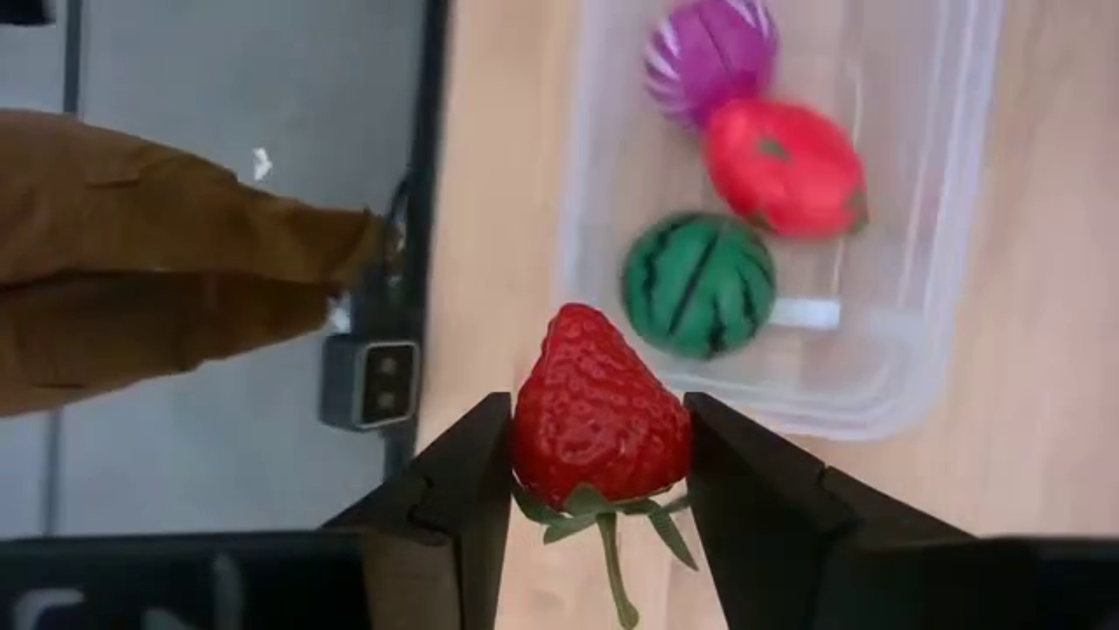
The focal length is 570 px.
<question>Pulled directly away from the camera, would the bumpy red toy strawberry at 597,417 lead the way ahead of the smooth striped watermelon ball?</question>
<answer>no</answer>
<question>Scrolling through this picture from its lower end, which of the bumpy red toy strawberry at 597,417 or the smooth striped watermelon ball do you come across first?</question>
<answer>the bumpy red toy strawberry</answer>
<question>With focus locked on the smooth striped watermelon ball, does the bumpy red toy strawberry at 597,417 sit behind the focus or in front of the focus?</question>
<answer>in front of the focus</answer>
